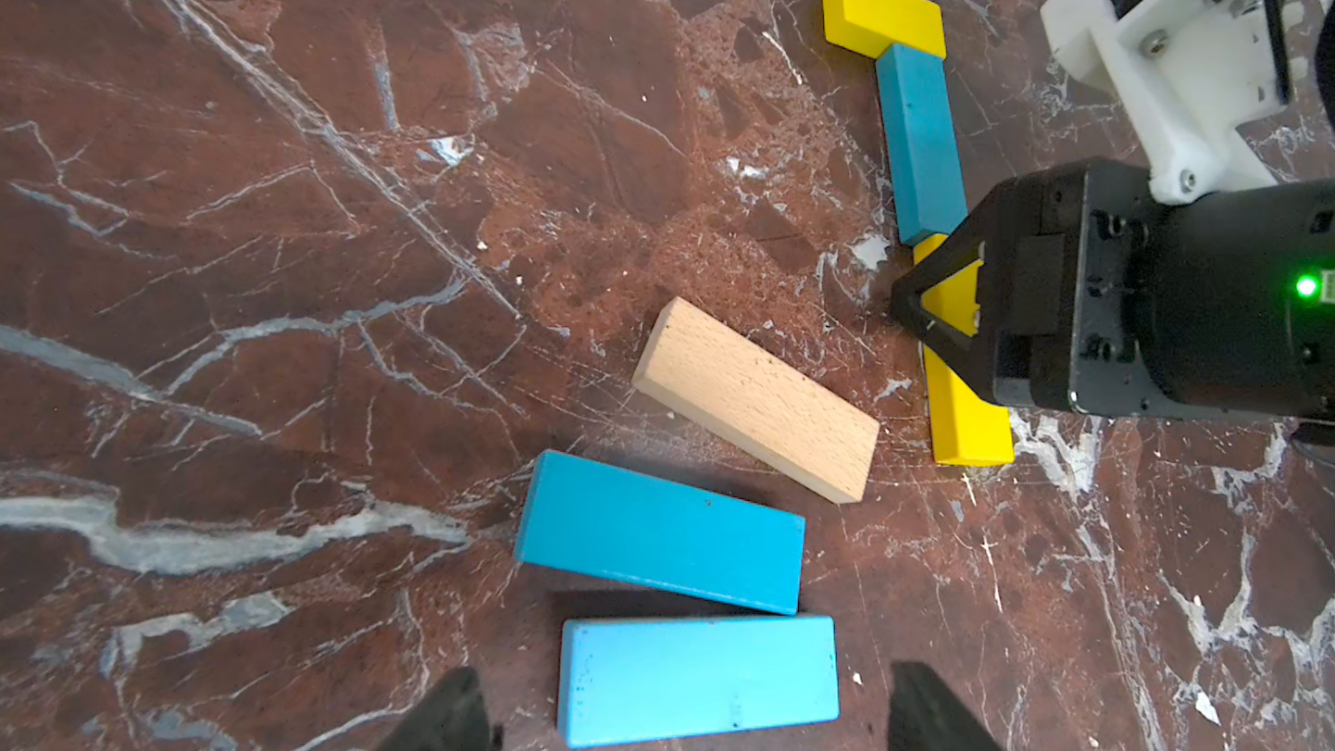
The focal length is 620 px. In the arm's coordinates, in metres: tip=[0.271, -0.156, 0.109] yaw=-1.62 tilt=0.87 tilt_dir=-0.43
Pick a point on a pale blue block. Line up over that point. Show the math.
Pale blue block: pixel (656, 681)
Going straight down, the gripper lands at: (553, 638)
Gap right in the picture ≈ 0.030 m
Gap up in the picture ≈ -0.012 m
Picture right, in the arm's axes = (cos(yaw), sin(yaw)) = (cos(-1.62), sin(-1.62)) = (-0.049, -0.999)
Picture up, in the arm's axes = (-sin(yaw), cos(yaw)) = (0.999, -0.049)
Move = gap right × picture right + gap up × picture up = 0.030 × (-0.049, -0.999) + (-0.012) × (0.999, -0.049) = (-0.013, -0.029) m
Target = tip + move = (0.271, -0.156) + (-0.013, -0.029) = (0.258, -0.185) m
Distance to move = √((-0.013)² + (-0.029)²) = 0.032 m
Lined up before moving (within 0.02 m)? 0.032 ≥ 0.02, so no
